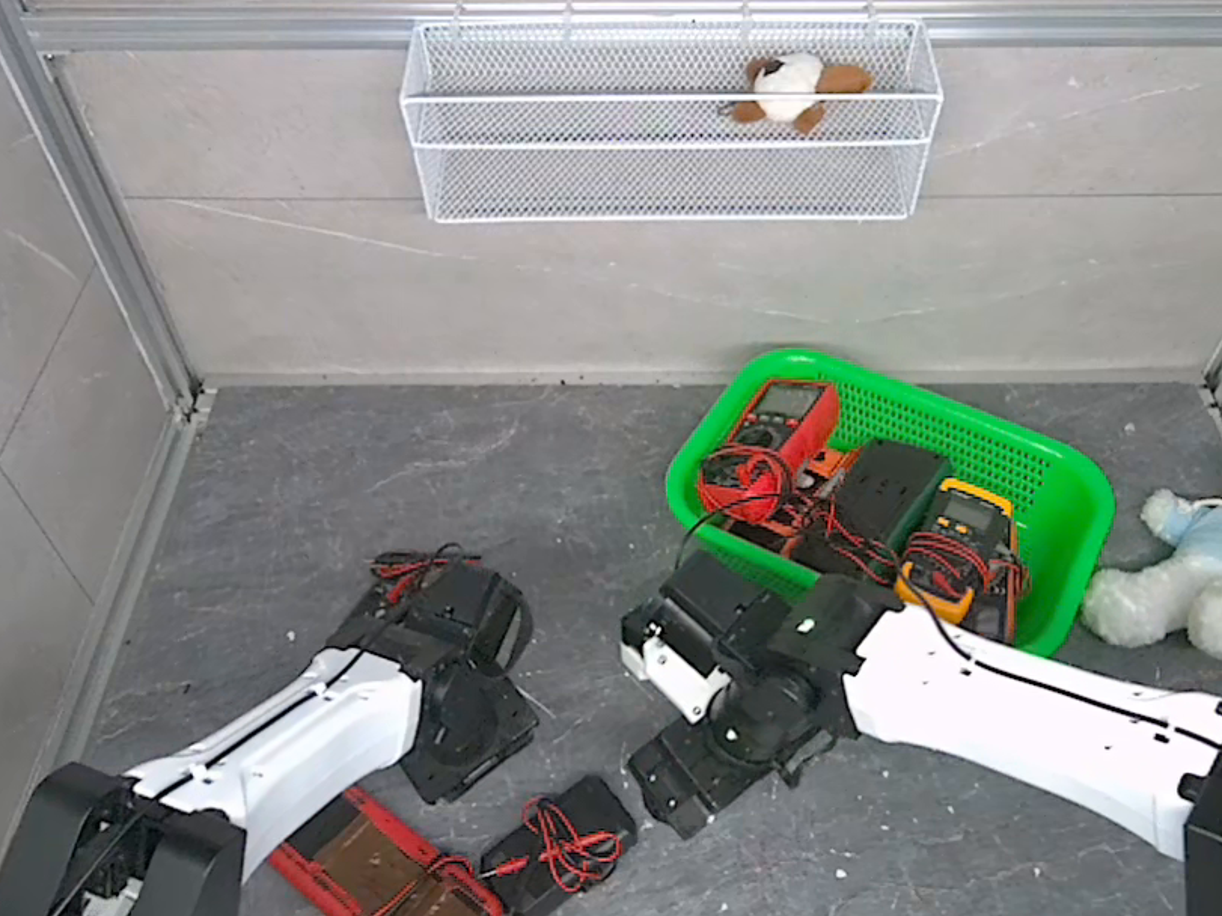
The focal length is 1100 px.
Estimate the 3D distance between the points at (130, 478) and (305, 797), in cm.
77.7
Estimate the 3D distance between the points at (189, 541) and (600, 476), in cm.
41.6
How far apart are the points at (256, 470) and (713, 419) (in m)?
0.487
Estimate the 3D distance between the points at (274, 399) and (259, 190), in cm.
24.1
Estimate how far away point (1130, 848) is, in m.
0.897
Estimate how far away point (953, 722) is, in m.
0.555
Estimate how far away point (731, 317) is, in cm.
119.0
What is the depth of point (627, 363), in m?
1.259
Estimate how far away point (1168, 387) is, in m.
1.239
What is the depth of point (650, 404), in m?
1.213
